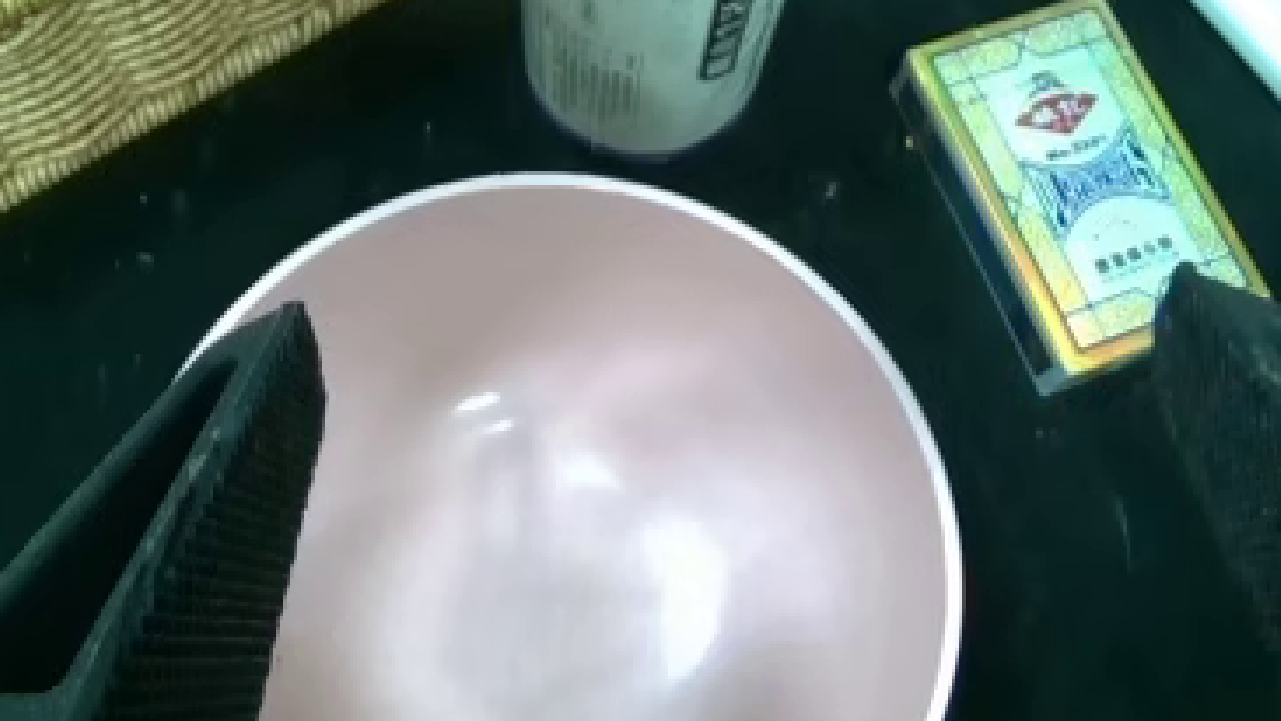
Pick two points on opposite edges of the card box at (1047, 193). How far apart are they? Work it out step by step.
True size ≈ 6.6 cm
Edge pixels: (962, 236), (1178, 128)
Apparent size = √((1178 − 962)² + (236 − 128)²) = 241 px
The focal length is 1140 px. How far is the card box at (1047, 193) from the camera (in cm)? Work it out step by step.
Depth = focal length × true size ÷ apparent size = 1140 × 6.6 ÷ 241 = 31.2 cm
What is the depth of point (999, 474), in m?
0.284
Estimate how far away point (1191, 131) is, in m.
0.320
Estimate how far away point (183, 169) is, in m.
0.292
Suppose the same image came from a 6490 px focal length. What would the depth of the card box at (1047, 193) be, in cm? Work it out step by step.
Depth = focal length × true size ÷ apparent size = 6490 × 6.6 ÷ 241 = 177.7 cm
